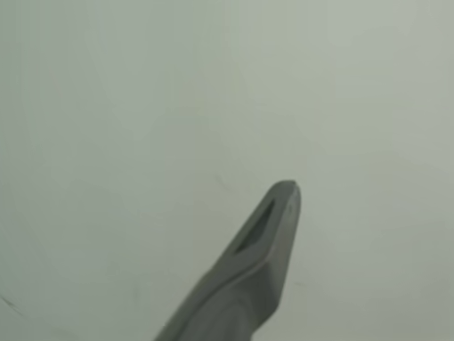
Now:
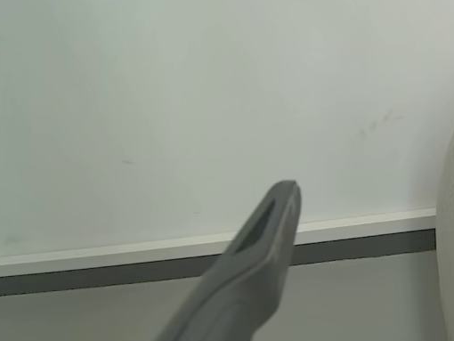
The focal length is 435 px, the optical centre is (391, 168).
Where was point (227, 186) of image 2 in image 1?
[375, 313]
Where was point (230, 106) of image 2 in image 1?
[387, 253]
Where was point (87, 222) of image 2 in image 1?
[263, 332]
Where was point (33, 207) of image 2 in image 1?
hidden
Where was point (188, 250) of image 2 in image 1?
out of view
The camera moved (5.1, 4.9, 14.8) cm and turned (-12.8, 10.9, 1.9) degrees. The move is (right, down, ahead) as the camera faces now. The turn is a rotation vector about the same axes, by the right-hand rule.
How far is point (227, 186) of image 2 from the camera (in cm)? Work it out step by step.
Match in image 1: (375, 313)
Lens distortion: small
With the camera's turn undone = (375, 313) rotated by (12.8, -10.9, -1.9) degrees = (296, 215)
Parallax in x = 296 − 227 = 69 px
Pixels from centre = 296 − 391 = -95 px
Depth = (focal length × move right − pixels from centre × move ahead) ÷ parallax = (435 × 5.1 − (-95) × 14.8) ÷ 69 = (2218.5 − (-1406)) ÷ 69 = 3624.5 ÷ 69 = 52.5 cm
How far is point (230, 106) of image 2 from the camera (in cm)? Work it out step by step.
Match in image 1: (387, 253)
Lens distortion: small
With the camera's turn undone = (387, 253) rotated by (12.8, -10.9, -1.9) degrees = (305, 157)
Parallax in x = 305 − 230 = 75 px
Pixels from centre = 305 − 391 = -86 px
Depth = (focal length × move right − pixels from centre × move ahead) ÷ parallax = (435 × 5.1 − (-86) × 14.8) ÷ 75 = (2218.5 − (-1272.8)) ÷ 75 = 3491.3 ÷ 75 = 46.6 cm
